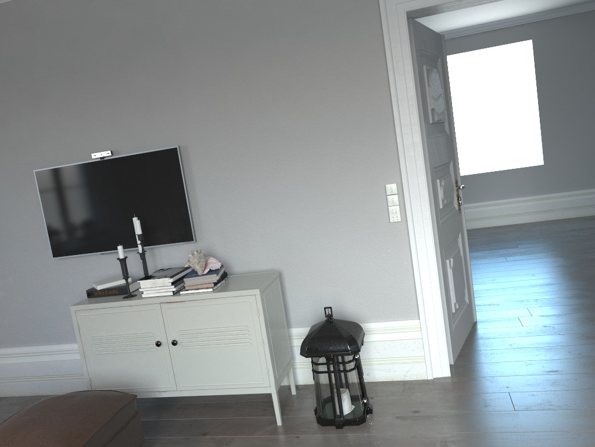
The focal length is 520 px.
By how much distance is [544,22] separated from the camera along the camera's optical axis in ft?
22.2

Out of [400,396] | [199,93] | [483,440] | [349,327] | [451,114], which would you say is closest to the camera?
[483,440]

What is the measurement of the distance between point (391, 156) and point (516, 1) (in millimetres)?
4143

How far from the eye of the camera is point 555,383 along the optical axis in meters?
2.75

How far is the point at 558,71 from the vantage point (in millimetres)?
6810

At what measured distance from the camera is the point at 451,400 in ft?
9.01

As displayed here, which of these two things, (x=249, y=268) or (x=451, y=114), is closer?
(x=249, y=268)

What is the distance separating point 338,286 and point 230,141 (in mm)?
1092

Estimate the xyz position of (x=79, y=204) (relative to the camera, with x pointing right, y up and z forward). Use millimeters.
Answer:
(-1426, 106, 3376)

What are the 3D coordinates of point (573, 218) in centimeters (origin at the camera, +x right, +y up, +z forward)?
(373, 2, 695)

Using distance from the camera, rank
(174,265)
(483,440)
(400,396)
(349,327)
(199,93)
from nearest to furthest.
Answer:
(483,440), (349,327), (400,396), (199,93), (174,265)

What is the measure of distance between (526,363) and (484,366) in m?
0.24

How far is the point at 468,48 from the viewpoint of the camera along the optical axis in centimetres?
702

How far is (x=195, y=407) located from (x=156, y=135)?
66.3 inches

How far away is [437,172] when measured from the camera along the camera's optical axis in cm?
322

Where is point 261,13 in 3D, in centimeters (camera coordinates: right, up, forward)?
(-20, 118, 295)

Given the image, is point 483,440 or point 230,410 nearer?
point 483,440

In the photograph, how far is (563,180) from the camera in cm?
700

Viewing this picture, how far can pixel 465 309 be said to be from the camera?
11.7 ft

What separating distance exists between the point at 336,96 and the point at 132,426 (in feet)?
6.60

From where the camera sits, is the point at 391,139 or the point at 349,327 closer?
the point at 349,327

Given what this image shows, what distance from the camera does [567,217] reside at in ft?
23.0

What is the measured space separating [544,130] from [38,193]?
626cm
